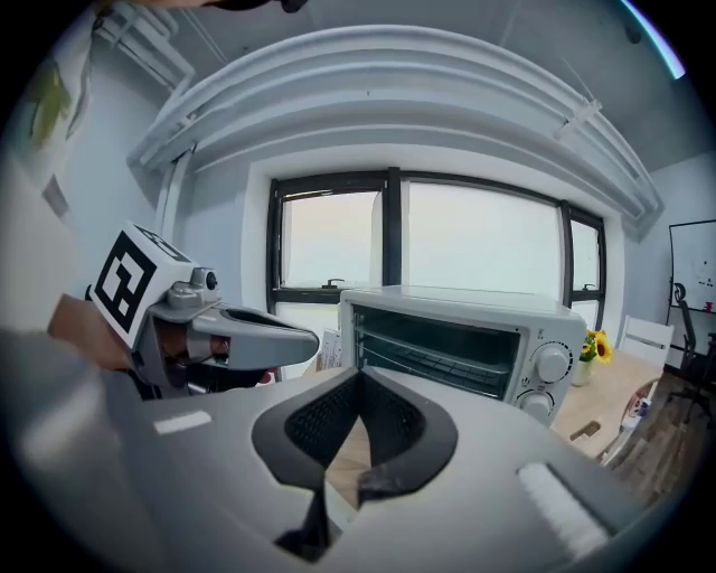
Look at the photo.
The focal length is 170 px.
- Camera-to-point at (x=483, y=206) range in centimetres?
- about 107.0 cm
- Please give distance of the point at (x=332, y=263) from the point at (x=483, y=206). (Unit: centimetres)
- about 126.0 cm
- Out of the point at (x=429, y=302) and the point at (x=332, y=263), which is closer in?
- the point at (x=429, y=302)
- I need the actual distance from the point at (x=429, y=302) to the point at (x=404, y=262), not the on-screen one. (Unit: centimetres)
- about 94.9 cm
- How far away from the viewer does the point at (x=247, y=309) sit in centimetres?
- about 16.2 cm
